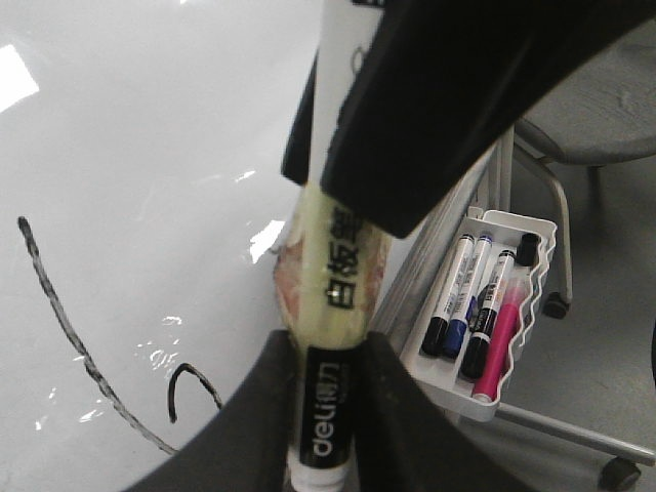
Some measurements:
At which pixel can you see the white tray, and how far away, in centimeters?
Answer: <446, 375>, 41.8 cm
